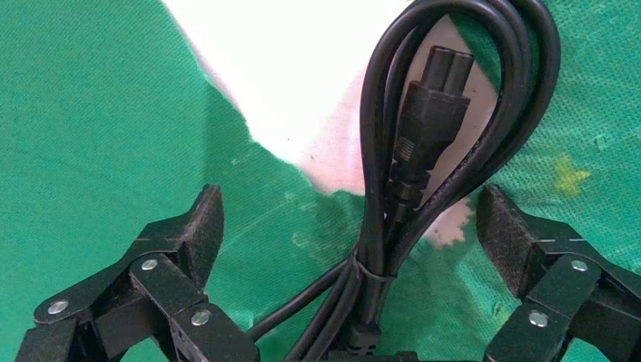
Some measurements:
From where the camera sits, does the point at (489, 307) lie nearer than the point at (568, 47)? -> Nope.
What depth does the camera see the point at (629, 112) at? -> I'd say 13.2 centimetres.
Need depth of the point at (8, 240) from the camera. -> That's 26.1 centimetres.
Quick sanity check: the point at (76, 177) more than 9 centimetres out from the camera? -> Yep.
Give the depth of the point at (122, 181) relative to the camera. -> I'd estimate 21.4 centimetres.
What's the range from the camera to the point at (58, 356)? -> It's about 7.9 centimetres away.
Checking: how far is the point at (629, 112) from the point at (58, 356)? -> That's roughly 17.6 centimetres.
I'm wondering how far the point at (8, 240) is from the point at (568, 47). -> About 32.9 centimetres.
